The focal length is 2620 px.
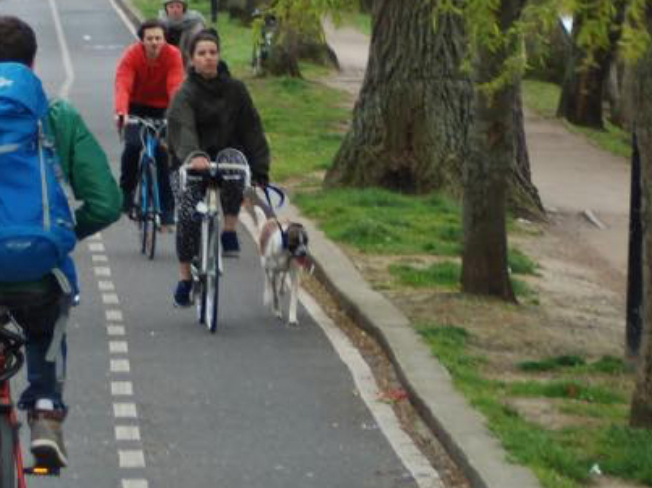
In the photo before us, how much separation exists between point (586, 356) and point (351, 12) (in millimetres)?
4992

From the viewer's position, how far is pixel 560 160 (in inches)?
1254

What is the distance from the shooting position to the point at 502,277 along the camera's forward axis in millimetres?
17982

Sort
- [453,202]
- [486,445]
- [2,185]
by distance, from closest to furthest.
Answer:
1. [2,185]
2. [486,445]
3. [453,202]

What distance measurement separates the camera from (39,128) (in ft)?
28.0

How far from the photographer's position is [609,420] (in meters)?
13.3

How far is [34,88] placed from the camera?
8564 mm

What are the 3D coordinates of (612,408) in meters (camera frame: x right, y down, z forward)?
(1.49, 0.85, 13.72)

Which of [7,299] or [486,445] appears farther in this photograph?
[486,445]

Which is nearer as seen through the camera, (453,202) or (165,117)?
(165,117)

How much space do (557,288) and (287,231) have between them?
12.4 feet

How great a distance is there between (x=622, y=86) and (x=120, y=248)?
70.8 ft

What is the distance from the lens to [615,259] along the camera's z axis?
2248cm

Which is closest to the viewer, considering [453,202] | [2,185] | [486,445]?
[2,185]

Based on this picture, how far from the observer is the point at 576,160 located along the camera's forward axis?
105 feet

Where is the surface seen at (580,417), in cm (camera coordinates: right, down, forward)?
(129, 88, 1337)

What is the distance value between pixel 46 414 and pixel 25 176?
2.83 feet

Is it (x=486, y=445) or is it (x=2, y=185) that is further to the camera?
(x=486, y=445)

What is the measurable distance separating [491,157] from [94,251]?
416cm

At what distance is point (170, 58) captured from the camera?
1922 centimetres

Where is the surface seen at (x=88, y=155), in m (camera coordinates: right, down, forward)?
(-0.80, -0.30, 8.75)

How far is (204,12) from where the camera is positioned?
2643 inches

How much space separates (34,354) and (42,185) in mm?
673
